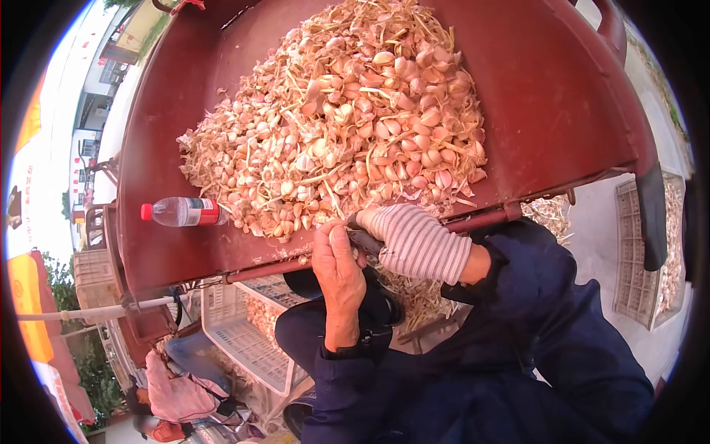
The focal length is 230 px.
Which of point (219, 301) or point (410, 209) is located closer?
point (410, 209)

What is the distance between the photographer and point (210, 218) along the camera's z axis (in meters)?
0.441

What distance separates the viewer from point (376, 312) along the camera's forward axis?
64.5cm

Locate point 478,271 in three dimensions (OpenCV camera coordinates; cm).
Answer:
(12.9, 4.3, 20.9)

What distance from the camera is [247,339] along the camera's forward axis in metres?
0.880

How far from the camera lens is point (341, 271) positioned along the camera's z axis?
256mm

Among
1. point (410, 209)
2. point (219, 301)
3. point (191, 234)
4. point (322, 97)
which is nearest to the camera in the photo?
point (410, 209)

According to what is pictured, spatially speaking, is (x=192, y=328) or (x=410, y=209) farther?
(x=192, y=328)

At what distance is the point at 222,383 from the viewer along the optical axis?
2.940ft

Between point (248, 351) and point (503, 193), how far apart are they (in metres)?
1.001

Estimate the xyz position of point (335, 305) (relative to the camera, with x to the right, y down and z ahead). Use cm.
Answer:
(-2.1, 8.7, 25.5)

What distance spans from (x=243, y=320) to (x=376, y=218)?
1048 millimetres

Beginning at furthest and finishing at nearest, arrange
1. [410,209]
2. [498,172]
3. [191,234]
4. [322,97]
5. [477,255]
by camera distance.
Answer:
[191,234], [322,97], [498,172], [410,209], [477,255]

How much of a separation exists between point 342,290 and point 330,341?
0.247ft

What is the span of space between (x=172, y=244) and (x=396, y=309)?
0.660 metres

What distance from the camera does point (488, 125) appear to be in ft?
0.870

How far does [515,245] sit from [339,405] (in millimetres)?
303

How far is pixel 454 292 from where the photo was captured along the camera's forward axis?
0.256m

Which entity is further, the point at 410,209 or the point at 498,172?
the point at 498,172

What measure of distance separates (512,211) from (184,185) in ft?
2.145

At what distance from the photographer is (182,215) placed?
37.7 centimetres

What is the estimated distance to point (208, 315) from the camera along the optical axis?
82.1 cm

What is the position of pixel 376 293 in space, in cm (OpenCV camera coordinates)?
(7.4, 20.1, 70.6)
